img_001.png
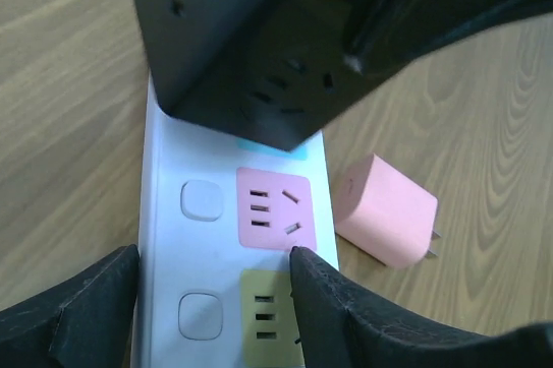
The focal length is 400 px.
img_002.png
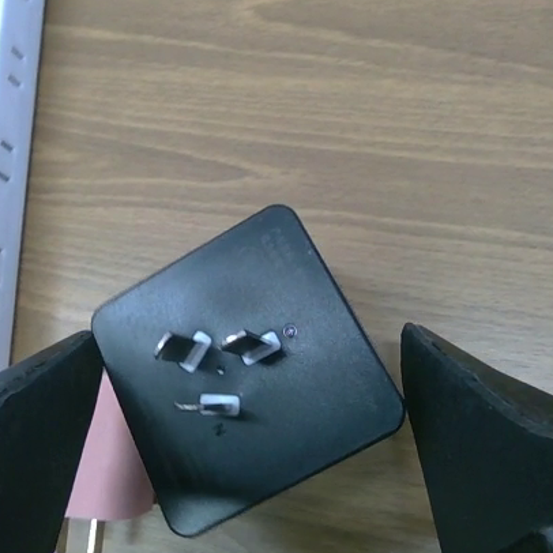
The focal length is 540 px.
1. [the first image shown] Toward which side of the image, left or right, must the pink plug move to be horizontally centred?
left
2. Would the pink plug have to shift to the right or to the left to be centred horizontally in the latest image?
right
